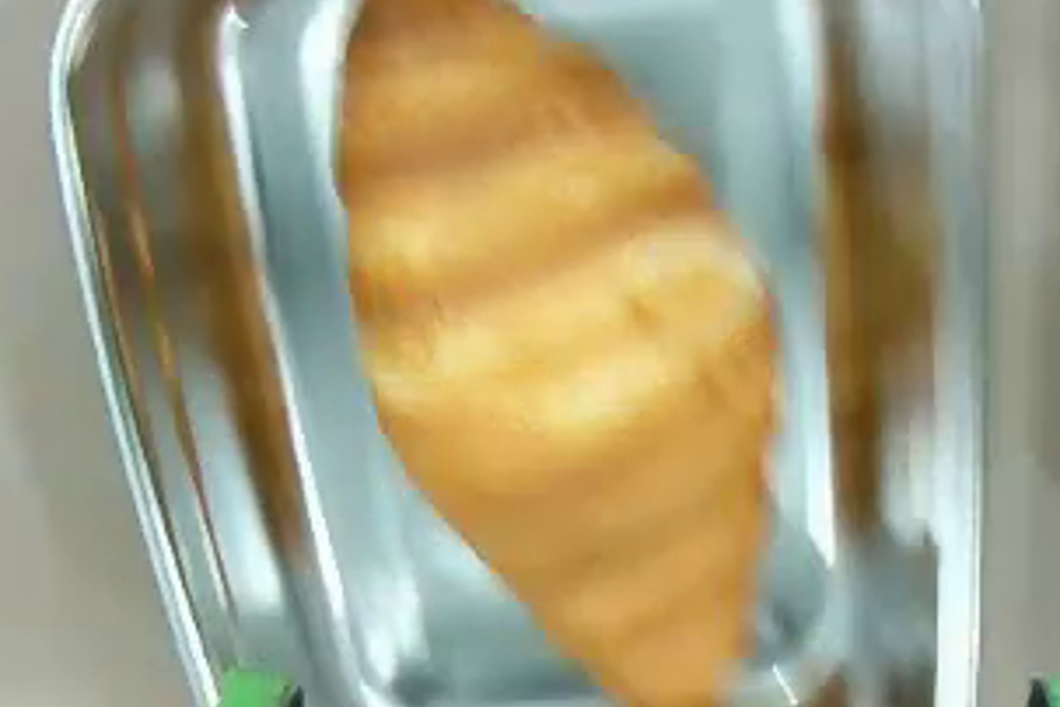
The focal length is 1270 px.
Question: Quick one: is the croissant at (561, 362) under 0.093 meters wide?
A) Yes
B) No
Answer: A) Yes

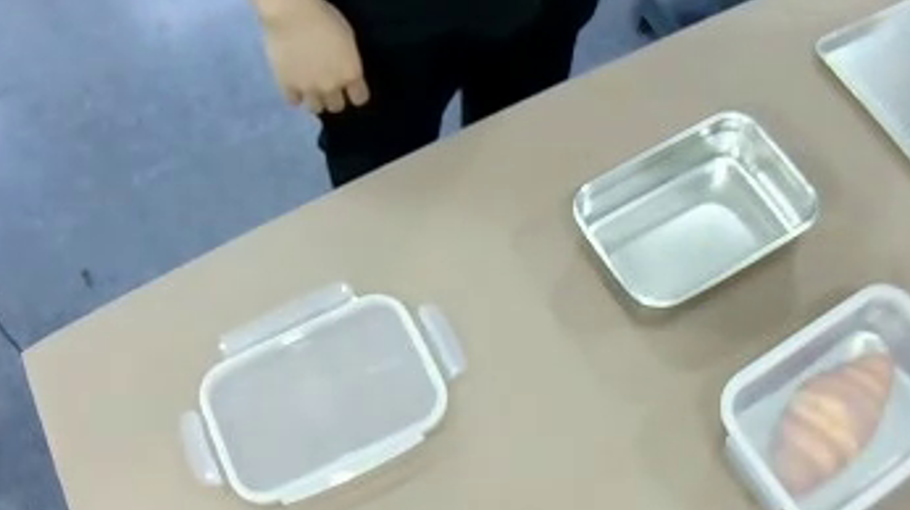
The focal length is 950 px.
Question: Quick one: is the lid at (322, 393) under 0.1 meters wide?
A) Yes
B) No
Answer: B) No

